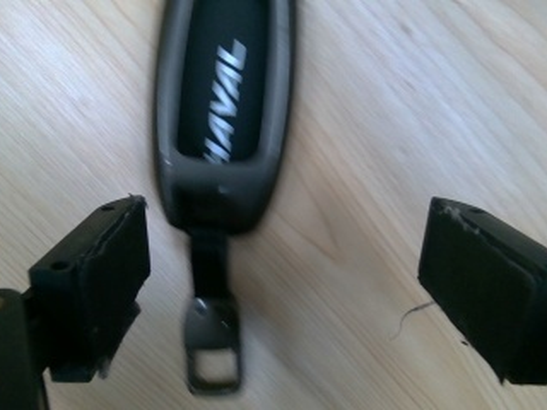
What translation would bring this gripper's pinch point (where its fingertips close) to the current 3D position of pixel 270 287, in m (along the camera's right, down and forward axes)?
(-0.004, 0.023, 0.020)

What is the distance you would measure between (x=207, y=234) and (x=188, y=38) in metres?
0.06

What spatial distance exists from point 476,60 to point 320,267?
0.08 m

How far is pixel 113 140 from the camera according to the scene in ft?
0.39

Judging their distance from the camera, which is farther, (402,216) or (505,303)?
(402,216)

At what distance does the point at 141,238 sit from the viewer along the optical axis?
0.09 meters

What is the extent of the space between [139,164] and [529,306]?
0.11 metres

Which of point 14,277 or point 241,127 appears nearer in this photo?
point 241,127

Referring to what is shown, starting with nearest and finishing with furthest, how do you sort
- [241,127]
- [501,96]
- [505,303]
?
[505,303] < [241,127] < [501,96]

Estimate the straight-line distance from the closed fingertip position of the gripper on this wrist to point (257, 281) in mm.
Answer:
29

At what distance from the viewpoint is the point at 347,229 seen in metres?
0.13

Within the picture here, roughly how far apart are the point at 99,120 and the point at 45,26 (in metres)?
0.03

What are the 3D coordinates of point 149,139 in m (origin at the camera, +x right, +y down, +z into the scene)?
(-0.040, -0.021, 0.118)

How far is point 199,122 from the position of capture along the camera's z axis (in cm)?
10.2

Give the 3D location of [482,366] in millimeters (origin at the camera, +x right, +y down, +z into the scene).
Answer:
(80, 62, 147)

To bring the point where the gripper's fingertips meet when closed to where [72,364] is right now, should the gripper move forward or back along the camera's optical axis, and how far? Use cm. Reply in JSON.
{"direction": "back", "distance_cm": 4.6}

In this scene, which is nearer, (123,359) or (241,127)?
(241,127)

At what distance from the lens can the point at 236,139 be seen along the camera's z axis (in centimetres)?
10.4

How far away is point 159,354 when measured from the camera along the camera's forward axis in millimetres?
136

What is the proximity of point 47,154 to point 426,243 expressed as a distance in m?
0.12

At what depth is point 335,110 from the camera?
0.12m

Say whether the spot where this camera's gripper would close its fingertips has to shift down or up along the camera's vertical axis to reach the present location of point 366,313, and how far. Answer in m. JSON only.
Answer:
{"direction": "down", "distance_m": 0.033}

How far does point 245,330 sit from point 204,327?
0.058 ft

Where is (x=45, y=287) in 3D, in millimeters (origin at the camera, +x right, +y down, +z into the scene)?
(-39, 14, 61)

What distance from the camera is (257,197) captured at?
0.352 feet

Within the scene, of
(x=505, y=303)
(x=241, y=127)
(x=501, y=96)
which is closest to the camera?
(x=505, y=303)

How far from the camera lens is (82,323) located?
0.06 m
